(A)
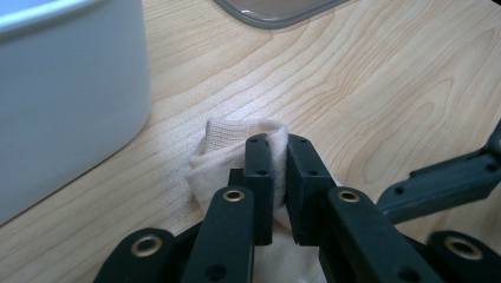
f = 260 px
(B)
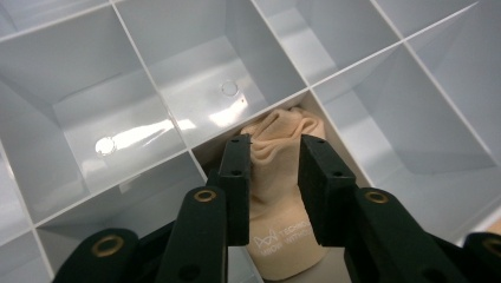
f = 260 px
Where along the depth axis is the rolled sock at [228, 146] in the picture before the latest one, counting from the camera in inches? 3.8
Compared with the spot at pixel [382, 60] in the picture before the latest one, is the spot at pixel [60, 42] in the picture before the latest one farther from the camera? Nope.
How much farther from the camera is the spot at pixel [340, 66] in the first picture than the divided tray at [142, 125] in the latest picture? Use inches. 1.5
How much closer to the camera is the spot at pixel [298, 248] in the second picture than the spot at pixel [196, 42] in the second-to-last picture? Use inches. 2.2
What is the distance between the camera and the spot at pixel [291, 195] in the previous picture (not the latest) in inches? 3.4
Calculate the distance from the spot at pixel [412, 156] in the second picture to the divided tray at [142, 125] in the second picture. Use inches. 6.8
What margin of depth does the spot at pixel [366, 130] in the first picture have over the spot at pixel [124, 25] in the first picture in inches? 3.5
